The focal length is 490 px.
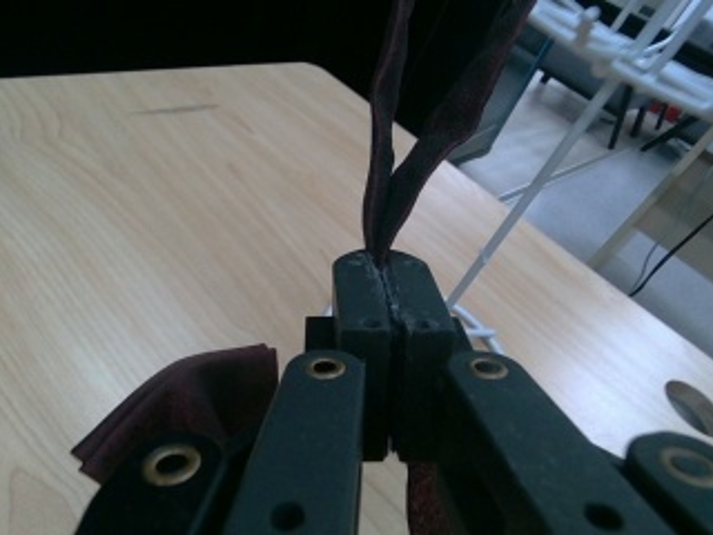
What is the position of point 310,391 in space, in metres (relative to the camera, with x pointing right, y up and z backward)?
(-0.006, -0.017, -0.066)

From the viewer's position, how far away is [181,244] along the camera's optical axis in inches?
12.52

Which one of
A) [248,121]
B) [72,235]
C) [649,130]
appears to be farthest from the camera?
[649,130]

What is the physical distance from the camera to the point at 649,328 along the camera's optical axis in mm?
436

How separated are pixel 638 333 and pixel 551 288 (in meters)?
0.082

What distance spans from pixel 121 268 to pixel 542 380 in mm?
288

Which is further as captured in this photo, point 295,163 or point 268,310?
point 295,163

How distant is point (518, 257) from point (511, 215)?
0.201m

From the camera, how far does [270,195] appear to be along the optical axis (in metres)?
0.389

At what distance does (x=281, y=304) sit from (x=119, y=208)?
13.0cm

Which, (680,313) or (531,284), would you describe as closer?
(531,284)

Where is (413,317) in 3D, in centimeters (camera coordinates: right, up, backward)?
(1.0, -0.9, -8.4)

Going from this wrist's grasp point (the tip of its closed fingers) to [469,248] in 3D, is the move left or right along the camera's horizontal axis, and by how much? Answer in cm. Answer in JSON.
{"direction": "right", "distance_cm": 9.4}

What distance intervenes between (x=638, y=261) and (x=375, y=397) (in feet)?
6.720

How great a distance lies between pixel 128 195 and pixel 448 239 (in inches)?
10.29

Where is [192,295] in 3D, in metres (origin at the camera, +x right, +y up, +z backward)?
(-0.100, -0.017, -0.291)

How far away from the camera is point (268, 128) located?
46.5 centimetres

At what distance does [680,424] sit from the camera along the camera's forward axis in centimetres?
35.7

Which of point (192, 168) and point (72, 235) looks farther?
point (192, 168)

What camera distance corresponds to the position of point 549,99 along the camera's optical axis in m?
3.297

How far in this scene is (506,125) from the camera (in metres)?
2.650

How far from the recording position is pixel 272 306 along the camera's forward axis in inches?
12.03

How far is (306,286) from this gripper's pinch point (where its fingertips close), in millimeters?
220

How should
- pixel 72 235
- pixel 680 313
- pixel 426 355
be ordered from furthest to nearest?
pixel 680 313 > pixel 72 235 > pixel 426 355

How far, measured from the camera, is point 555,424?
0.200 feet

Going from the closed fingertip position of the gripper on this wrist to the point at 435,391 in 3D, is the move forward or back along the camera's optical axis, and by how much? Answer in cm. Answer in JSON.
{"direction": "back", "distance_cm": 3.3}

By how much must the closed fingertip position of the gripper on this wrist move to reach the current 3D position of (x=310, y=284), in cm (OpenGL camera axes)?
(-3.6, -0.5, -21.9)
